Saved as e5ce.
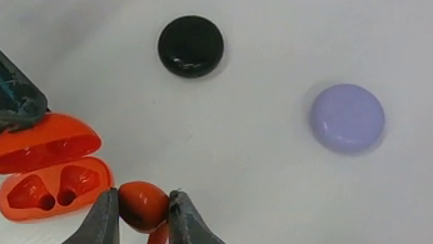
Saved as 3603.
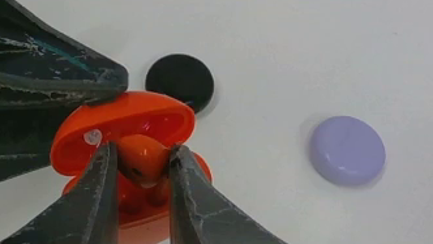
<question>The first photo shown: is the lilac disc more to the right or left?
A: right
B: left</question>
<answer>A: right</answer>
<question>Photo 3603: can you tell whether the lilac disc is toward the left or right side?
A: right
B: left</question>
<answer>A: right</answer>
